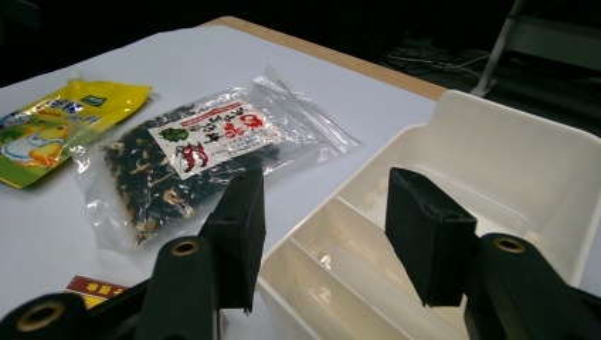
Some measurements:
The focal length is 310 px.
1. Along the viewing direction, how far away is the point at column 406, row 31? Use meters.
Maybe 2.15m.
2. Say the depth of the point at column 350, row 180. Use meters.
The depth is 0.25m.
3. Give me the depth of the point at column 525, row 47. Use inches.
The depth is 56in.
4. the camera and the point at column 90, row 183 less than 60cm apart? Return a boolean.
true
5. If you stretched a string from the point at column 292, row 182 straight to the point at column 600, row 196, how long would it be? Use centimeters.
Roughly 23cm.
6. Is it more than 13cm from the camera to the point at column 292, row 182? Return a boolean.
true
